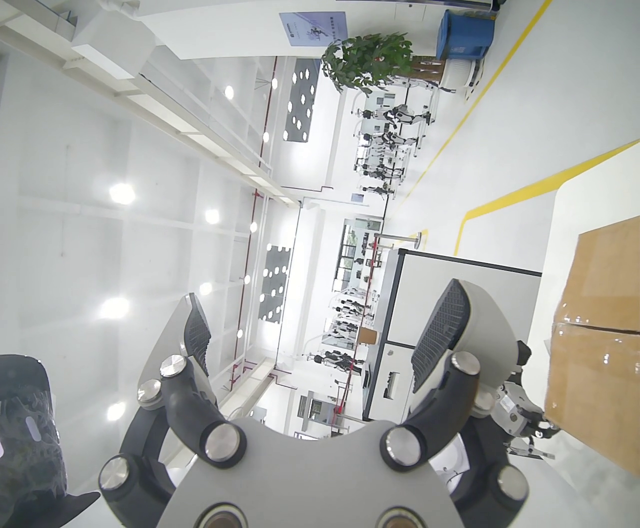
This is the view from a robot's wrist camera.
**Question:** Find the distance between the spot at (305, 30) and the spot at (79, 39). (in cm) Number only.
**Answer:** 266.6

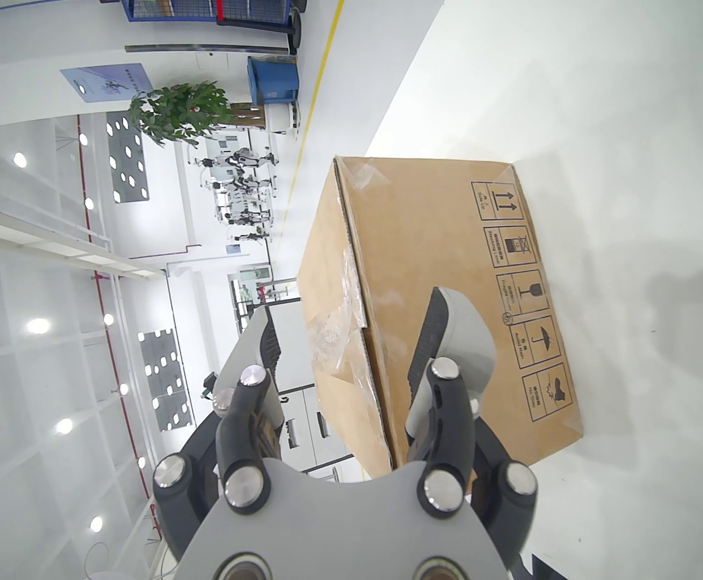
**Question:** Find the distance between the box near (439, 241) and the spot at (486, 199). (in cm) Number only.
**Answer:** 6.7

